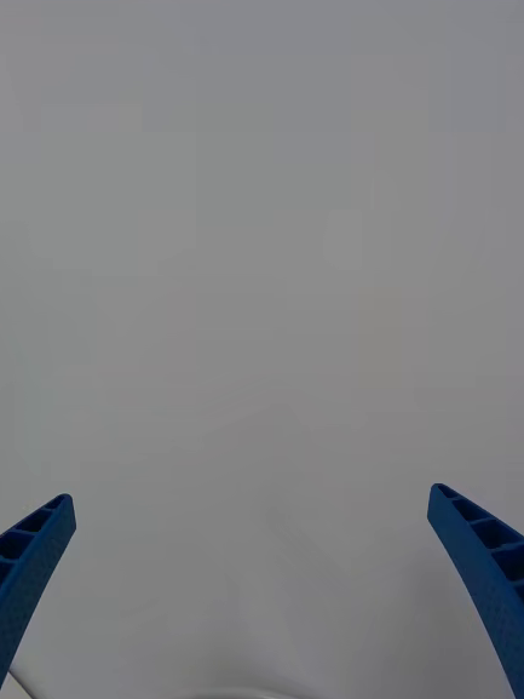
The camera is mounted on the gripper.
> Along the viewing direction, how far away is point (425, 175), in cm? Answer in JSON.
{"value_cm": 43.1}
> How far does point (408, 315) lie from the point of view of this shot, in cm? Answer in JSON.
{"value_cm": 41.9}
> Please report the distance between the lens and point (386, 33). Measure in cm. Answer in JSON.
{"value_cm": 45.8}
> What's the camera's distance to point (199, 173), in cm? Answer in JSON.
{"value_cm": 49.2}
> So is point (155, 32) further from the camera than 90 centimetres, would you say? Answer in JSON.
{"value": false}
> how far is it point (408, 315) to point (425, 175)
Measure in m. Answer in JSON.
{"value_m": 0.128}
